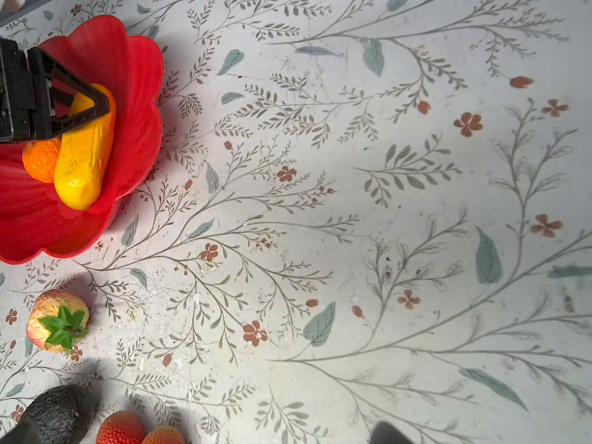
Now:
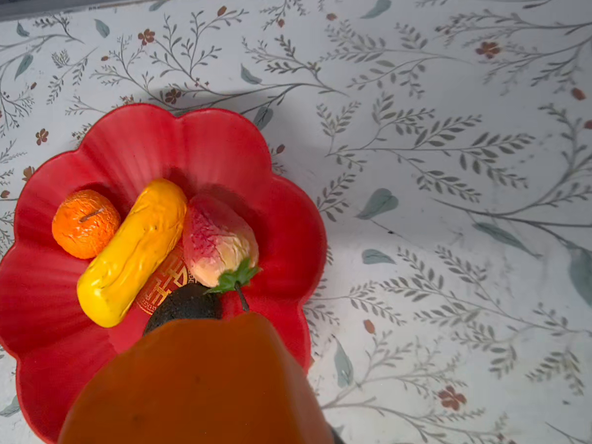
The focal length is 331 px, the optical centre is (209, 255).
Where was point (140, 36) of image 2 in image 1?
[72, 10]
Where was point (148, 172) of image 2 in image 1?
hidden
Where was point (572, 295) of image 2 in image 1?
[366, 73]
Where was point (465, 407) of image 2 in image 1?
[296, 176]
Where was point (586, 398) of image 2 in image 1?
[379, 140]
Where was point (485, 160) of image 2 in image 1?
[301, 4]
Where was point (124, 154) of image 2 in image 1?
hidden
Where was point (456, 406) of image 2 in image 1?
[289, 178]
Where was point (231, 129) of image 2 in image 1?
[109, 32]
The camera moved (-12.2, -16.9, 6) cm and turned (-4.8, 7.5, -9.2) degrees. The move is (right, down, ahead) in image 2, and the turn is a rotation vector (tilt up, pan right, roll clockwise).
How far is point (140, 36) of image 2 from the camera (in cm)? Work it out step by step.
Same point in image 1: (72, 10)
Lens distortion: small, but non-square pixels can throw off triangulation
Depth by eye ≈ 34.4 cm
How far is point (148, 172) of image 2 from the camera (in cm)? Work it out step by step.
Same point in image 1: hidden, so can't triangulate
Depth by eye ≈ 28.1 cm
